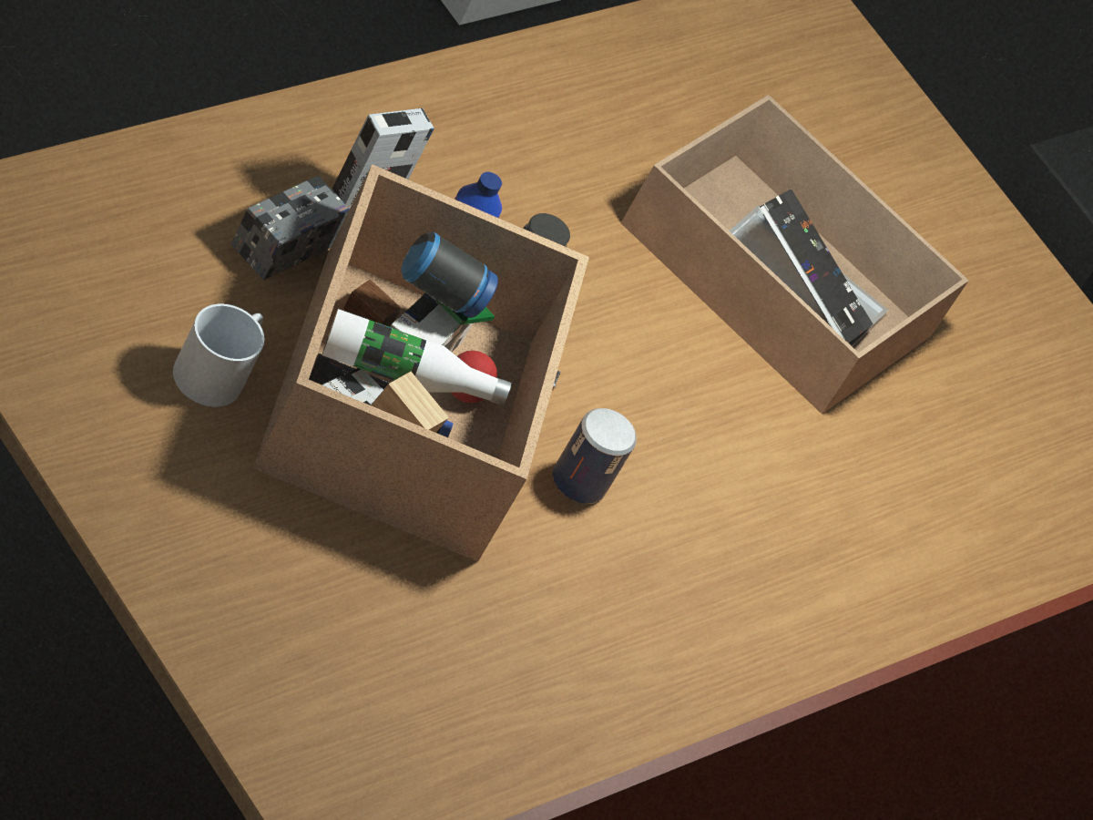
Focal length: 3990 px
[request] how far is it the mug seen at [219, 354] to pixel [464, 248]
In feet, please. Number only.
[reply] 1.3
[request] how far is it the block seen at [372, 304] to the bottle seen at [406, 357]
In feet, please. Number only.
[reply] 0.7
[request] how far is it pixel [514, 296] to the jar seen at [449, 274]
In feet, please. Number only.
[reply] 0.6
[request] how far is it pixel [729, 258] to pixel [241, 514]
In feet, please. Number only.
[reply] 2.7
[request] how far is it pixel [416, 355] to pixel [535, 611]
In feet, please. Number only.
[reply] 1.1
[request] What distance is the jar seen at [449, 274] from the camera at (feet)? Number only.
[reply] 16.3
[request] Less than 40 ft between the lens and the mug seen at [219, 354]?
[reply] Yes
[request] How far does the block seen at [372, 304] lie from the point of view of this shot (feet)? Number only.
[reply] 16.6
